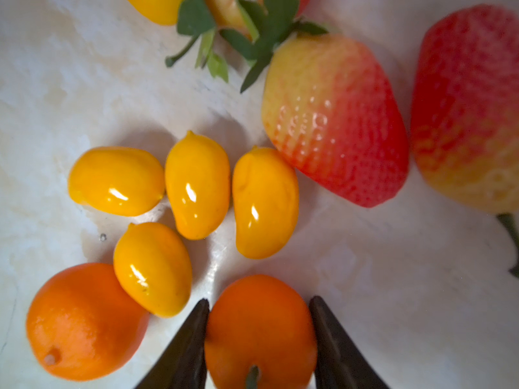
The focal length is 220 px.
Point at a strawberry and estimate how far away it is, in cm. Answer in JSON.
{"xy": [332, 122], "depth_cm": 6.3}
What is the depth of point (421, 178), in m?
0.088
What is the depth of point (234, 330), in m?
0.073
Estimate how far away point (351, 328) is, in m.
0.097
